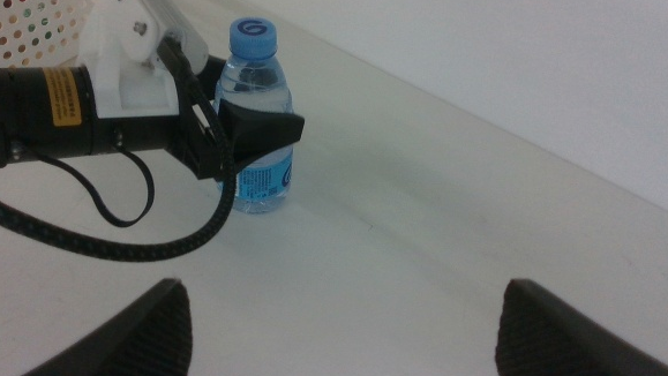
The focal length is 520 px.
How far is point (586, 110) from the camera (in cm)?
51.5
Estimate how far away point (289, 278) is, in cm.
41.6
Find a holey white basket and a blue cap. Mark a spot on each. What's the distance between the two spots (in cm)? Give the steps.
Holey white basket: pixel (27, 2), depth ≈ 50.3 cm
Blue cap: pixel (253, 35), depth ≈ 34.0 cm
Gap across the image ≈ 24.9 cm
Depth gap = 50.3 − 34.0 = 16.3 cm
Distance = √(gap across the image² + depth gap²) = √(24.9² + 16.3²) = 29.8 cm
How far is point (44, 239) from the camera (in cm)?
25.9
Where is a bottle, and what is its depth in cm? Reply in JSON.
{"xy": [253, 85], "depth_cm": 35.7}
